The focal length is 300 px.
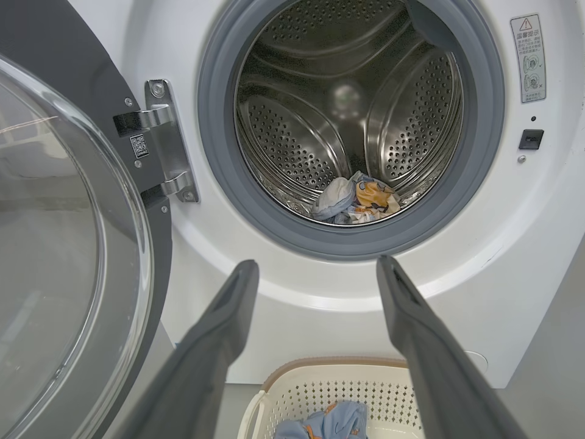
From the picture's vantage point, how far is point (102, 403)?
22.6 cm

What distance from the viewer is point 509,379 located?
476 millimetres

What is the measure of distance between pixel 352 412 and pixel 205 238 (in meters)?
0.347

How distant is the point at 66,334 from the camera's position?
268 millimetres

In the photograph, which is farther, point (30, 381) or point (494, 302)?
point (494, 302)

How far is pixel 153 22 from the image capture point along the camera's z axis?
0.953 feet

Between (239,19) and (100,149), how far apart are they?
0.180 meters

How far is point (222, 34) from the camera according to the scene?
28.7cm

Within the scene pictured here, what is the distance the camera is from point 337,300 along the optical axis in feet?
1.429

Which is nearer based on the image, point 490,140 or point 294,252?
point 490,140

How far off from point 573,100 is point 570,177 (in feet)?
0.268

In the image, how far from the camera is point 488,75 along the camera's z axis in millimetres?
271

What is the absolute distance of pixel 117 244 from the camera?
0.815ft

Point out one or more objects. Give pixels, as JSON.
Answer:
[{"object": "steel drum", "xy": [301, 121]}]

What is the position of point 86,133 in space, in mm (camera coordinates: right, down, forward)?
(-121, -51, 186)

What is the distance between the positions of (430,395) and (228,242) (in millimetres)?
371

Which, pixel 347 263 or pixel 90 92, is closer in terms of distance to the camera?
pixel 90 92

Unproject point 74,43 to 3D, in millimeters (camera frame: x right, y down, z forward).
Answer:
(-163, -131, 231)
